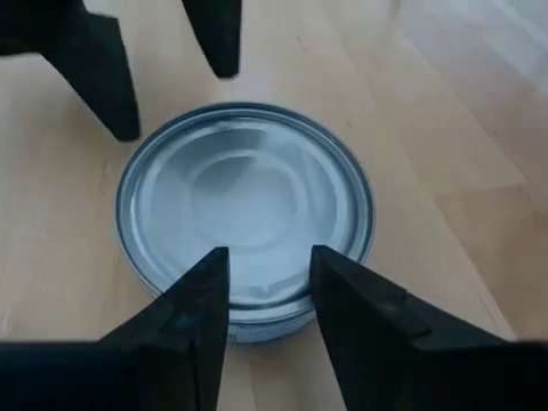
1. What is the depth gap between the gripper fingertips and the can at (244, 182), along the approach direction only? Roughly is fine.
0.04 m forward.
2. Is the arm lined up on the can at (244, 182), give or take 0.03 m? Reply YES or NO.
YES
